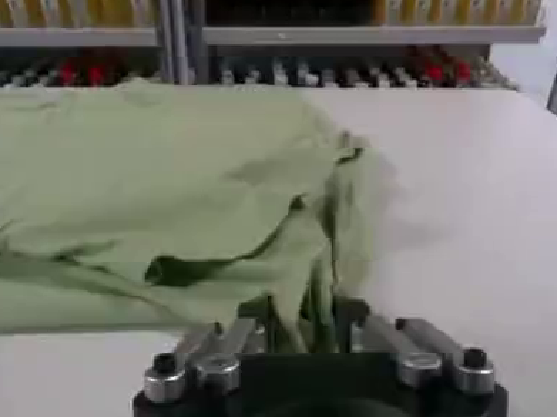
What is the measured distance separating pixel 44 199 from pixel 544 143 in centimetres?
41.3

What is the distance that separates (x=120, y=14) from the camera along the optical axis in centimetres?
116.8

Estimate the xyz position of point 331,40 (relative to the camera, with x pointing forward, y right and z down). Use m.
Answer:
(1.184, 0.133, -0.421)

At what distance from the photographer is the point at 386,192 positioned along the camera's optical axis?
1.110 feet

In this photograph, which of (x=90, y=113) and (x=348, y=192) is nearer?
(x=348, y=192)

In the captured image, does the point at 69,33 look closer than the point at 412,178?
No

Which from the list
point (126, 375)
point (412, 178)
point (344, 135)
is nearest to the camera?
point (126, 375)

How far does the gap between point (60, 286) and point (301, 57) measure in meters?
1.284

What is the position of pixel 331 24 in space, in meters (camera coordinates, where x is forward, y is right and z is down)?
(1.174, 0.132, -0.457)

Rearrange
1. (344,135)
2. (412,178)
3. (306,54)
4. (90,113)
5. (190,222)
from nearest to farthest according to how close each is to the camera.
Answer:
(190,222)
(412,178)
(344,135)
(90,113)
(306,54)

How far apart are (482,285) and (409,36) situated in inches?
41.91

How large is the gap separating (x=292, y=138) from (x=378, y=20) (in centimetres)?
91.7

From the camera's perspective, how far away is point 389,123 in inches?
17.91

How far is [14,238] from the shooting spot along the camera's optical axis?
269mm

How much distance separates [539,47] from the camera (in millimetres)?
1712

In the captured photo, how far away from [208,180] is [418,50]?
1.263 meters

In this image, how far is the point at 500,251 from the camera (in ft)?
0.914

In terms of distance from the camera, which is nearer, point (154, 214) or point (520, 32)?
point (154, 214)

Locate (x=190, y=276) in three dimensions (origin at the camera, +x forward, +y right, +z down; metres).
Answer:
(0.250, -0.046, 0.036)

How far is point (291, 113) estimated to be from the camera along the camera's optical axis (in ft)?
1.518

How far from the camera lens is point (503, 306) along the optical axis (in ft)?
0.778

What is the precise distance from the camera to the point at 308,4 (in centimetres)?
118.1

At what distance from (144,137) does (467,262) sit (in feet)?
0.926
